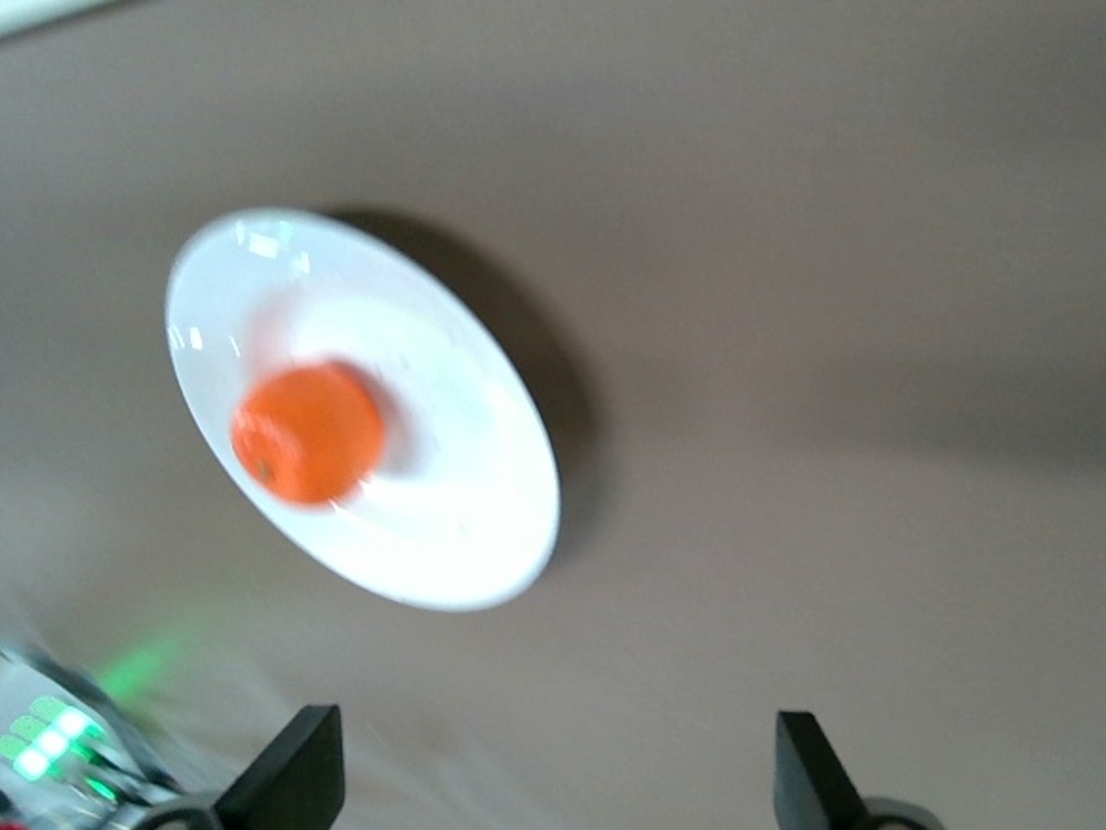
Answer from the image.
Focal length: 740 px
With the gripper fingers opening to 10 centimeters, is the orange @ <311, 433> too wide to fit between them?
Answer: No
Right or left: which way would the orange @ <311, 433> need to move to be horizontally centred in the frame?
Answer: right
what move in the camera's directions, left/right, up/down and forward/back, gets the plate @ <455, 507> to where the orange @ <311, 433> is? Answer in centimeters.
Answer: left: 6.1, then up: 4.0, then back: 4.9
